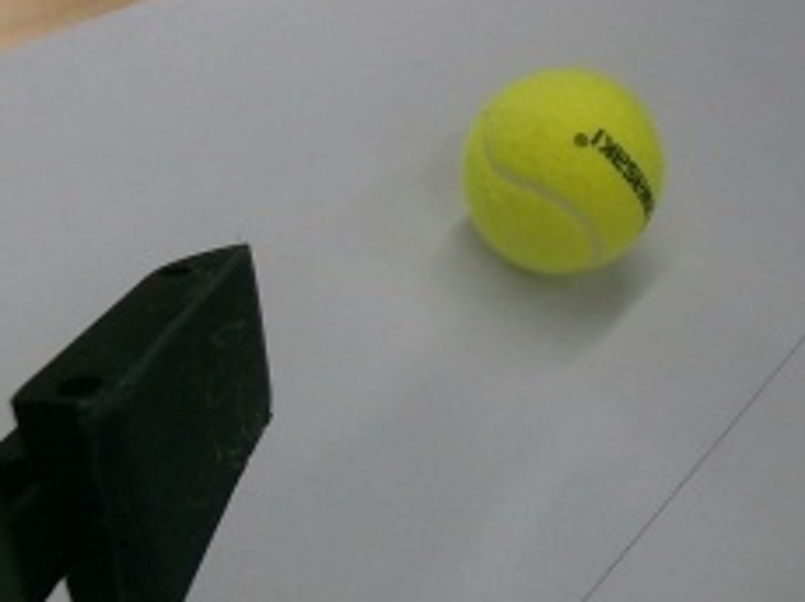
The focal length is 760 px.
- Before I pick it up, is the tennis ball wider than 2.7 centimetres? Write 1 for yes and 0 for no.
- 1
- If I'm looking through this camera, how far away is the tennis ball, in cm?
- 22.3 centimetres
